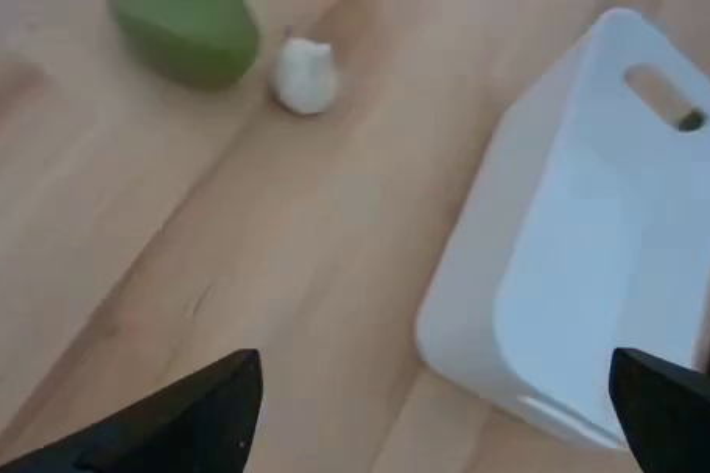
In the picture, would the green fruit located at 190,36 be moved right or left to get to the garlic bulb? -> right
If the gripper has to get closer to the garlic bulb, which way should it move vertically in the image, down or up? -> up
